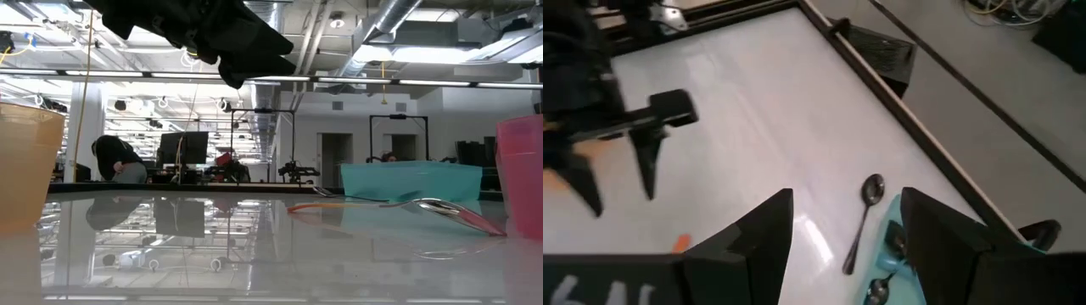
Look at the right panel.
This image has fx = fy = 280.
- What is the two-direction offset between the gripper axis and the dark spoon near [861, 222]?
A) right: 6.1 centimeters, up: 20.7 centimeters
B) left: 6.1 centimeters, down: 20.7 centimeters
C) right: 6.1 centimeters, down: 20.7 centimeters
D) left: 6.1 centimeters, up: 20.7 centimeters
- C
